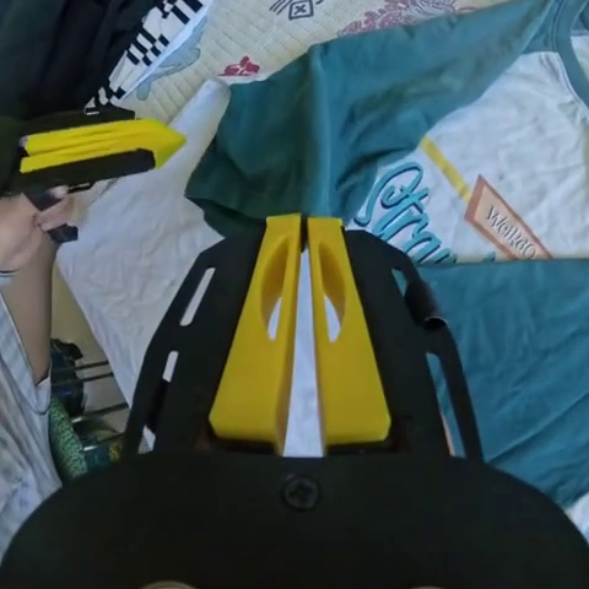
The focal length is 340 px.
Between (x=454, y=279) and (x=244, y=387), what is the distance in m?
0.18

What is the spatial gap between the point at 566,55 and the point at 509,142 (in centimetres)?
9.9

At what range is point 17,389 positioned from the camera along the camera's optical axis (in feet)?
1.12

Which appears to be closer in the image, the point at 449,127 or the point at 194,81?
the point at 449,127

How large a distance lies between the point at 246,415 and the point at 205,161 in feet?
0.87

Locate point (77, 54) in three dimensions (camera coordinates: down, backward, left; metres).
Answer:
(-0.252, -0.276, 0.249)

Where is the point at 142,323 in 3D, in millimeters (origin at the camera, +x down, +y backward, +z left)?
(30, -305, 139)

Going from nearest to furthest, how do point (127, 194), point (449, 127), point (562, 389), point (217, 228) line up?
point (562, 389) < point (449, 127) < point (217, 228) < point (127, 194)

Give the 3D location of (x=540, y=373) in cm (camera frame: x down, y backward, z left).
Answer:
(5.8, -18.9, -15.7)

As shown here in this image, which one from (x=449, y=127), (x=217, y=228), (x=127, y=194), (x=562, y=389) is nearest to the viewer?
(x=562, y=389)

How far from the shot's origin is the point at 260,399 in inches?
2.73

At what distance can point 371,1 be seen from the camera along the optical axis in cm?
23.4

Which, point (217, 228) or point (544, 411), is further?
point (217, 228)

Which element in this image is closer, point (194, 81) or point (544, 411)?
point (544, 411)

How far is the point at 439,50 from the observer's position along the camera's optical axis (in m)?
0.20

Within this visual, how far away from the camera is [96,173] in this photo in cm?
17.8

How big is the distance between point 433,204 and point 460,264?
0.151ft

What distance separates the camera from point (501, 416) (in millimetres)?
198

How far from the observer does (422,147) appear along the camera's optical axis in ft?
0.72

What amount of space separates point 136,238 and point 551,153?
0.36 metres

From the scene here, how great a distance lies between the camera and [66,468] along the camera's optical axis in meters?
0.37

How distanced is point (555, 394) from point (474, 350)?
0.07 meters

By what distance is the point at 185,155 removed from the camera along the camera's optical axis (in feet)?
0.99
